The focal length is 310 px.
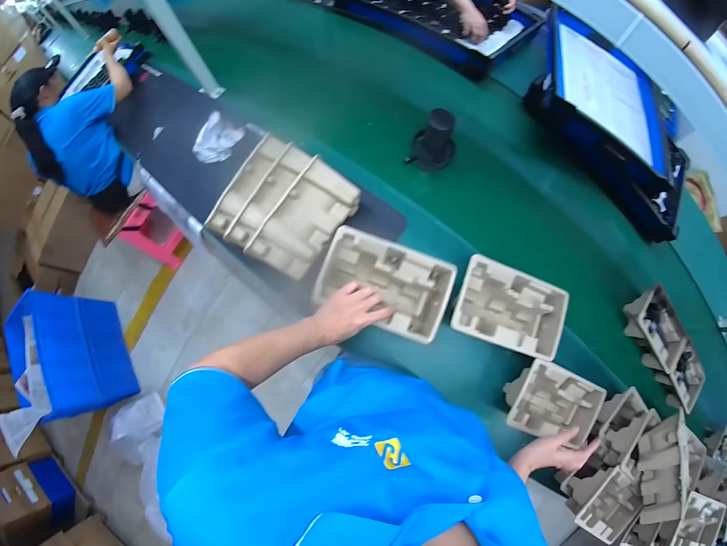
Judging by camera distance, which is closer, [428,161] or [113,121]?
[428,161]

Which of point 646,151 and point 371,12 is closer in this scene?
point 646,151

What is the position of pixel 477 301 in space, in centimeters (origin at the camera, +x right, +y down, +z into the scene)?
(24.0, 5.8, 62.5)

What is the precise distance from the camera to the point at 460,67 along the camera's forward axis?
73.1 centimetres

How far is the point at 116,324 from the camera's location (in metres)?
1.369

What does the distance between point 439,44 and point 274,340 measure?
93.0 centimetres

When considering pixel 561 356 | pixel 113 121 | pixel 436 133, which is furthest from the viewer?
pixel 113 121

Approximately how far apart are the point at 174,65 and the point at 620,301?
1719 millimetres

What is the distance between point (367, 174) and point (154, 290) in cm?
140.1

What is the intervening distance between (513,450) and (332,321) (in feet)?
2.029

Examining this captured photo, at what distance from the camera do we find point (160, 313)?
4.688 feet

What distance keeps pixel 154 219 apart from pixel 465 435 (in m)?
1.919

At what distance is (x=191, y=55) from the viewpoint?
61.2 cm

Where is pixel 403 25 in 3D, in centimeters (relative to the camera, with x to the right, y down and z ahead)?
(12.0, -79.5, 75.6)

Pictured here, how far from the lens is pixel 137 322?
1.411 metres

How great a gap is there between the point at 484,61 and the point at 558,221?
0.529m

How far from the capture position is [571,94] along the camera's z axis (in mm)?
655

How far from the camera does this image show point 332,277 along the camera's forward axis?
61.4 centimetres

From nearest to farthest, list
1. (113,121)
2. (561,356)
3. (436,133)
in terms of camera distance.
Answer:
(436,133), (561,356), (113,121)

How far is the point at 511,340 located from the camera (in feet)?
1.696

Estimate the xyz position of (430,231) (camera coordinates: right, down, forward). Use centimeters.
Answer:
(15.1, -9.4, 68.9)

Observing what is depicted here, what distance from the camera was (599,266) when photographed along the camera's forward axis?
672mm
